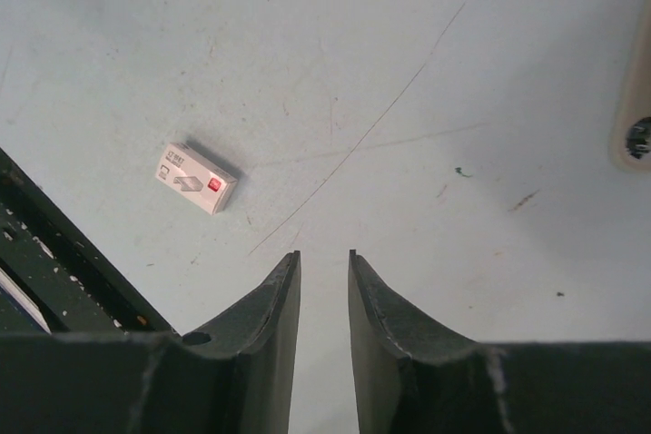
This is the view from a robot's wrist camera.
<question>In order to align with the small white box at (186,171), should the arm translate left or right? Reply in plain English.</question>
<answer>Easy: left.</answer>
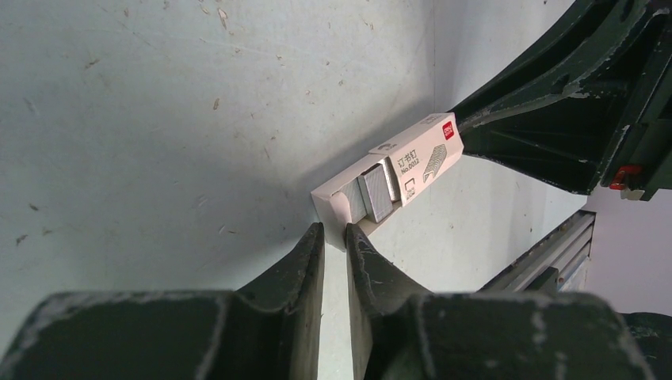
<question>In order to align with the small white box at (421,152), should the arm translate left or right? Reply in plain English.</question>
<answer>Easy: right.</answer>
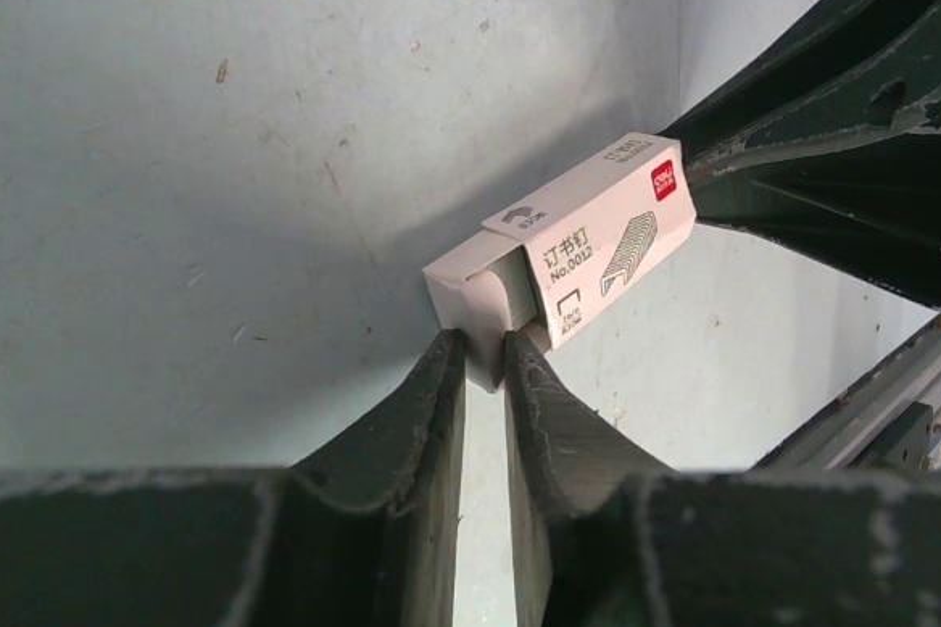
<question>In order to align with the small white box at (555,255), should the arm translate left or right? Reply in plain English.</question>
<answer>Easy: right.</answer>
